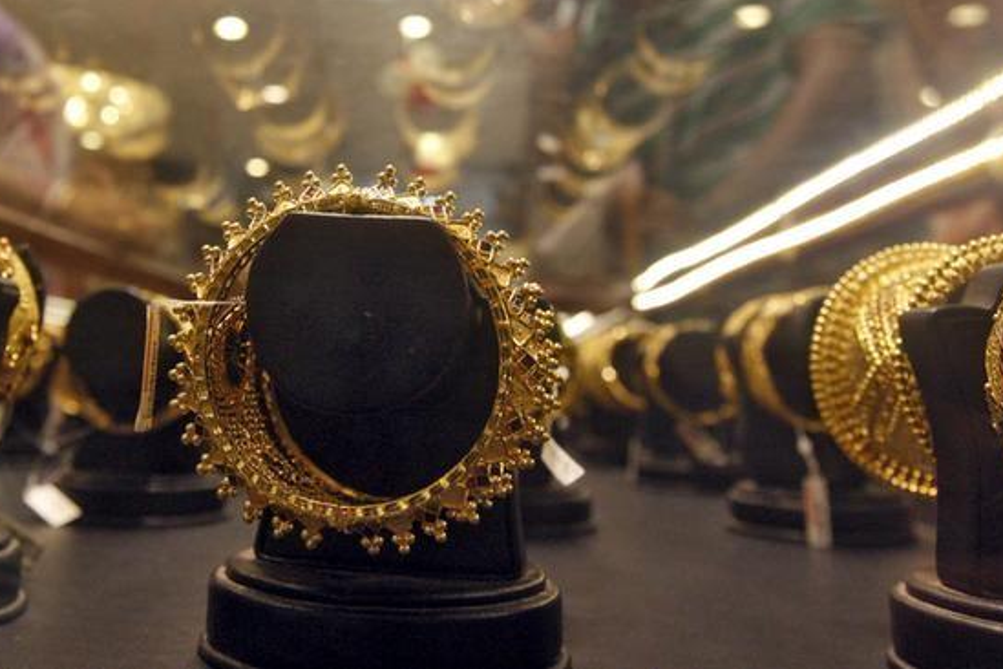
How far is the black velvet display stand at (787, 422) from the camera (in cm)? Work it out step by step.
Opposite edges: (806, 291), (806, 539)
Actual span ≈ 10.7 cm
Apparent span = 539 − 291 = 248 px
Focal length ≈ 970 px
Distance from the camera = focal length × actual span ÷ apparent span = 970 × 10.7 ÷ 248 = 41.9 cm
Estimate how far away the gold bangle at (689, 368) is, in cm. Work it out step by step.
Opposite edges: (695, 322), (695, 426)
Actual span ≈ 6.3 cm
Apparent span = 426 − 322 = 104 px
Distance from the camera = focal length × actual span ÷ apparent span = 970 × 6.3 ÷ 104 = 58.8 cm
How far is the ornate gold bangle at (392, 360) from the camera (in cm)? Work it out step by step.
Opposite edges: (171, 373), (565, 373)
Actual span ≈ 8.4 cm
Apparent span = 565 − 171 = 394 px
Distance from the camera = focal length × actual span ÷ apparent span = 970 × 8.4 ÷ 394 = 20.7 cm
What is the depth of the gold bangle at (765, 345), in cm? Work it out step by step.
Opposite edges: (802, 290), (800, 428)
Actual span ≈ 6.1 cm
Apparent span = √((802 − 800)² + (428 − 290)²) = 138 px
Distance from the camera = focal length × actual span ÷ apparent span = 970 × 6.1 ÷ 138 = 42.9 cm
